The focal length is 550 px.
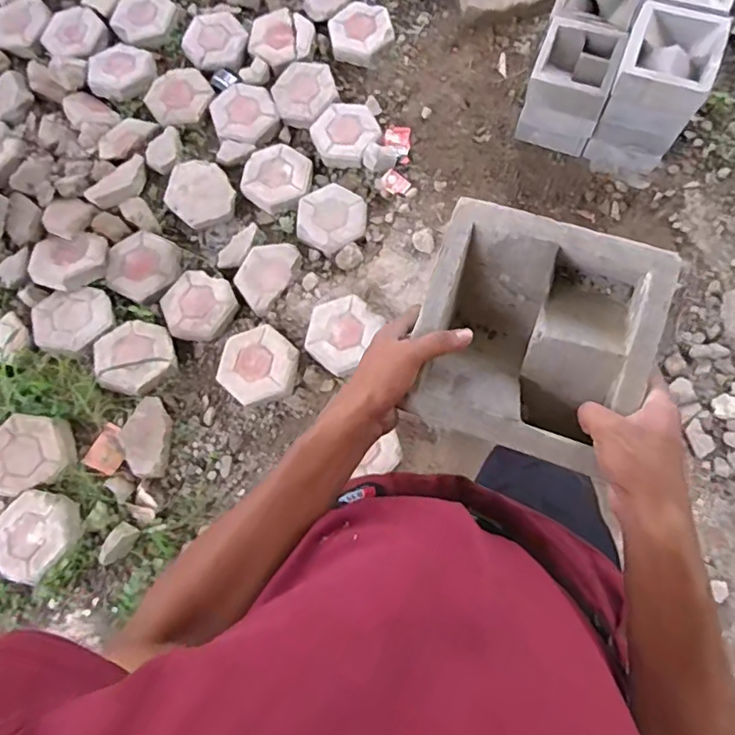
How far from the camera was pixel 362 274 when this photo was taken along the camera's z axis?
61.75 inches

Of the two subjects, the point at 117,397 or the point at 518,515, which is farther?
the point at 117,397

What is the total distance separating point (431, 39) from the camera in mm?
1732

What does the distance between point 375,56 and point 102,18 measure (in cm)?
93.1

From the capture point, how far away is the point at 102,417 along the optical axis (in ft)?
4.930

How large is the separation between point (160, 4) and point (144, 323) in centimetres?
113.8

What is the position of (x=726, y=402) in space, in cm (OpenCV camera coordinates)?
(92.9, 8.5, 139.9)

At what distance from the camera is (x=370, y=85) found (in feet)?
5.670

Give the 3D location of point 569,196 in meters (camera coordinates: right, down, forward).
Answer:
(0.605, -0.512, 1.589)

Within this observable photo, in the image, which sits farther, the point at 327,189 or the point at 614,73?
the point at 327,189

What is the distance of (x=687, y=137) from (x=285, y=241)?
1.239 m

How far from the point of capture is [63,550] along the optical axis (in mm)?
1345

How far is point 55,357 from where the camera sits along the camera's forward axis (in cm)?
149.7

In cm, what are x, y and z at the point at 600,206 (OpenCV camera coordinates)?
(69.5, -48.1, 158.2)

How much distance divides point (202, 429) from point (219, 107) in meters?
1.004

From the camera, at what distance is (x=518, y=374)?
0.497 metres

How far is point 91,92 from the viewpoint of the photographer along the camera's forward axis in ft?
5.784

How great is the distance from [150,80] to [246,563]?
5.938ft

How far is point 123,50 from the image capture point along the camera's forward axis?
5.862 feet

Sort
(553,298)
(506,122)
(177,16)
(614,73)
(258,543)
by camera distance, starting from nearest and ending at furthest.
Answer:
(258,543)
(553,298)
(614,73)
(506,122)
(177,16)

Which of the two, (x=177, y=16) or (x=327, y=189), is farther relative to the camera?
(x=177, y=16)

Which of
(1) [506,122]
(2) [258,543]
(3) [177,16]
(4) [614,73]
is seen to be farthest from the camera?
(3) [177,16]

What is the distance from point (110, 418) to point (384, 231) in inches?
35.75
